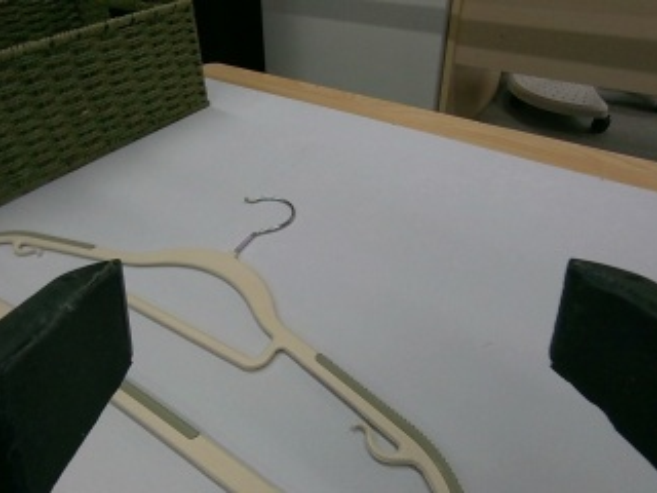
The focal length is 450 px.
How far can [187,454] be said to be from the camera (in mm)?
212

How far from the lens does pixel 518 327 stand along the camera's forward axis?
0.889ft

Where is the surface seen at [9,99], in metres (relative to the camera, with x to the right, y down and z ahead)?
(-0.273, -0.126, 0.362)

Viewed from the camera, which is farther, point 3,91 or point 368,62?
point 368,62

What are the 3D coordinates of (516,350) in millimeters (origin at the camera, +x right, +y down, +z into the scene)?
(105, 58, 258)

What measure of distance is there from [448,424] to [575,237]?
0.19 metres

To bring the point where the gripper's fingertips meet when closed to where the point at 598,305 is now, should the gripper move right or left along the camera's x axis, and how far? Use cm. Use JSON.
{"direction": "right", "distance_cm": 4.7}

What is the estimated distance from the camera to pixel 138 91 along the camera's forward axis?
0.46m

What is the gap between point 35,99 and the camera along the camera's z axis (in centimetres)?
37.8

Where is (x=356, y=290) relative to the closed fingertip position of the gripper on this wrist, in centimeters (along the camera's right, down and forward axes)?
(1.6, 2.3, 18.5)

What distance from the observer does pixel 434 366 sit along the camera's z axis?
0.25 meters

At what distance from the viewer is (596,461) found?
211 millimetres

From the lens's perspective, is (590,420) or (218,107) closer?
(590,420)

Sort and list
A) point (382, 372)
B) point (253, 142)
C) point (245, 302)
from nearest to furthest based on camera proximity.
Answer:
point (382, 372)
point (245, 302)
point (253, 142)

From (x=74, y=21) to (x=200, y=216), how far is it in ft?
1.49

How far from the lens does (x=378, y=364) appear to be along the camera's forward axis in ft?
0.83

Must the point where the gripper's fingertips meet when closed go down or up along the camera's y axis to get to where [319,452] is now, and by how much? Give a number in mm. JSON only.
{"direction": "down", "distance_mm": 93}

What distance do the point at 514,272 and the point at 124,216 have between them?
30.7cm

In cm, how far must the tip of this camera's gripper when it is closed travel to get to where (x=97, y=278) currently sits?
5.6

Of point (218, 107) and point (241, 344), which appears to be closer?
point (241, 344)

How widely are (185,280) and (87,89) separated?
0.797 feet

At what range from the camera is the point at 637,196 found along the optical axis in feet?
1.21

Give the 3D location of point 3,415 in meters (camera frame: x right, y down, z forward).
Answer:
(-0.041, 0.021, 0.053)

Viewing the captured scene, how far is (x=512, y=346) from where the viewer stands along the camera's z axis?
0.855 feet

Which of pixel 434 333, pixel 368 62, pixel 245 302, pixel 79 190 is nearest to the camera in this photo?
pixel 434 333

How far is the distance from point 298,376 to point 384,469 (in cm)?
6.6

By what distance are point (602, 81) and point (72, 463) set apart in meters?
1.49
